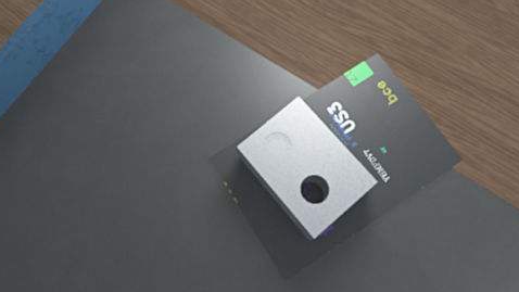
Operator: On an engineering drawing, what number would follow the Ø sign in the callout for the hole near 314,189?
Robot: 0.049m
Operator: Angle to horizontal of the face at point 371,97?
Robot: 0°
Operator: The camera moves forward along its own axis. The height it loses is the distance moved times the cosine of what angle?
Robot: 13°
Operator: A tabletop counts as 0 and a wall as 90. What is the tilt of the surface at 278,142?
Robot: 0°
